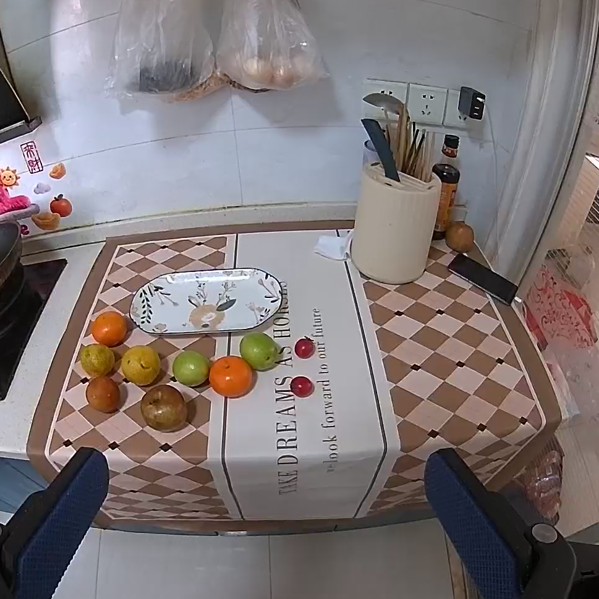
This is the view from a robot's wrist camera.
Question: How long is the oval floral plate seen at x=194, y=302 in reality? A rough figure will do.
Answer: 28 cm

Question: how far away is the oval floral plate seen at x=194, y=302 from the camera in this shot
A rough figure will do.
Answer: 70 cm

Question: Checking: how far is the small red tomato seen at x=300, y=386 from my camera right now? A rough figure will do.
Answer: 56 cm

